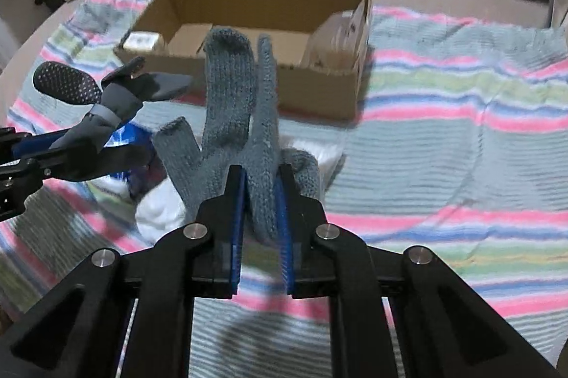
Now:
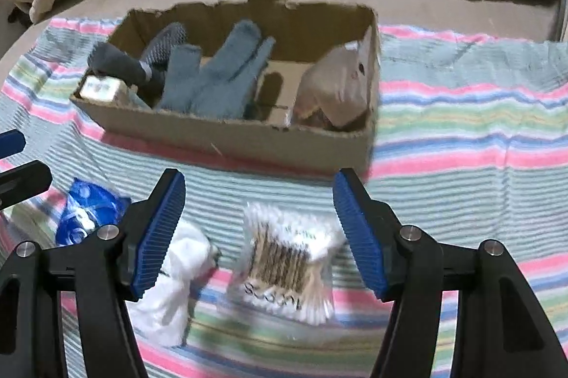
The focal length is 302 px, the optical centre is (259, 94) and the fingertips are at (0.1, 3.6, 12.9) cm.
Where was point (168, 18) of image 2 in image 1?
out of view
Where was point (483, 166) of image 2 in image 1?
[459, 118]
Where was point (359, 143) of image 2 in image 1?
[348, 87]
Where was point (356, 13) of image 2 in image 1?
out of view
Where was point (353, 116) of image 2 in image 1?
[343, 60]
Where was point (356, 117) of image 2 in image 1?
[345, 61]
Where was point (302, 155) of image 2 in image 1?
[302, 98]
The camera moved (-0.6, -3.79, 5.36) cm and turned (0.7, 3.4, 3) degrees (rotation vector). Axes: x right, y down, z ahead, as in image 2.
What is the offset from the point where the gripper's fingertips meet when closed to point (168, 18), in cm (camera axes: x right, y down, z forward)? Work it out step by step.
In image 1: out of view, so can't triangulate
Depth ~ 30.0 cm
Right of the camera ~ -9.5 cm
Down from the camera ~ -8.0 cm
From the fingertips = (right, down, depth) - fingertips = (-9.5, -8.0, 30.0) - (0.1, 3.6, 12.9) = (-9.6, -11.6, 17.1) cm
Between the fingers? no
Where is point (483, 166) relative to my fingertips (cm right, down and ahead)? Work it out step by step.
In image 1: (459, 118)
Lens distortion: too large to triangulate
Depth ~ 17.2 cm
Right of the camera ~ 16.5 cm
Down from the camera ~ 5.3 cm
From the fingertips = (right, down, depth) - fingertips = (16.5, 5.3, 17.2) - (0.1, 3.6, 12.9) = (16.4, 1.7, 4.3) cm
Between the fingers? no
